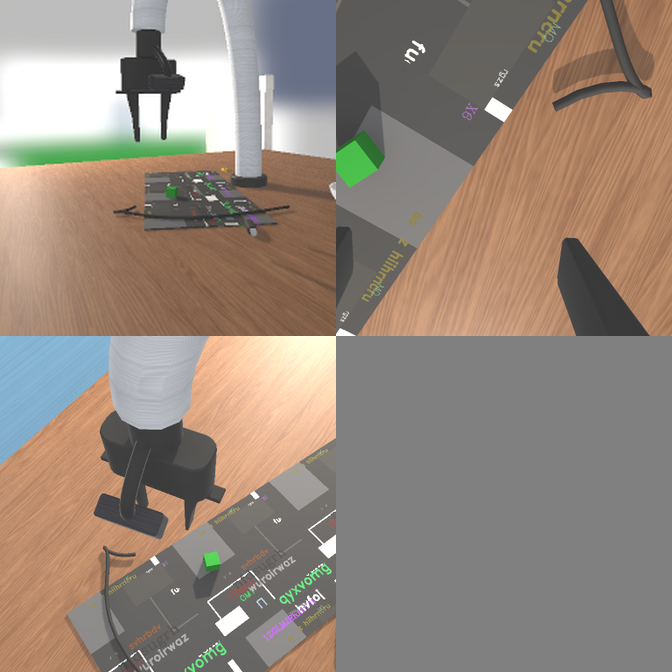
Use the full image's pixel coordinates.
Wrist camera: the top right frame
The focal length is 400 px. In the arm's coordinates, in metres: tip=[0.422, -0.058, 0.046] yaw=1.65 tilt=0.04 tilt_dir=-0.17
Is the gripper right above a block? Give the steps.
Block: pixel (356, 158)
Going straight down, the gripper lands at: (463, 128)
Error right in the image ≈ -0.055 m
Error up in the image ≈ -0.014 m
Image right, in the arm's axes = (cos(yaw), sin(yaw)) = (cos(1.65), sin(1.65)) = (-0.079, 0.997)
Image up, in the arm's axes = (-sin(yaw), cos(yaw)) = (-0.997, -0.079)
Move = error right × image right + error up × image up = -0.055 × (-0.079, 0.997) + (-0.014) × (-0.997, -0.079) = (0.018, -0.054) m
New position = tip + move = (0.422, -0.058) + (0.018, -0.054) = (0.440, -0.112) m
Length of the move = √(0.018² + (-0.054)²) = 0.057 m
Lined up (within 0.02 m)? 0.057 ≥ 0.02, so no
